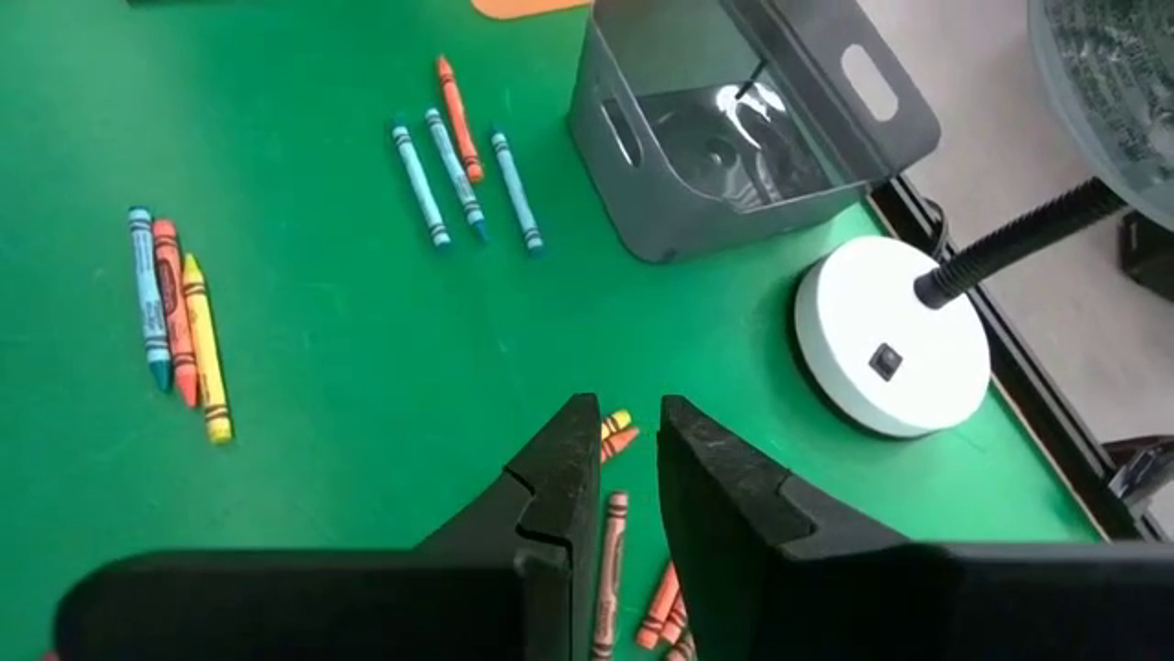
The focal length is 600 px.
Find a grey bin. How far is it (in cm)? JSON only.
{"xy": [736, 144], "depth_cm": 41.7}
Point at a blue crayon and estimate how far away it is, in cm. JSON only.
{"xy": [140, 217], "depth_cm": 27.8}
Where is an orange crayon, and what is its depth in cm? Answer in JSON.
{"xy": [169, 268], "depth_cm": 27.3}
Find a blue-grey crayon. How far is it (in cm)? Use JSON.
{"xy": [532, 235], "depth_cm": 33.4}
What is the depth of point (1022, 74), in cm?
222.5
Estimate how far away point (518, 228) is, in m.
0.34
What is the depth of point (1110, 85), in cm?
20.9
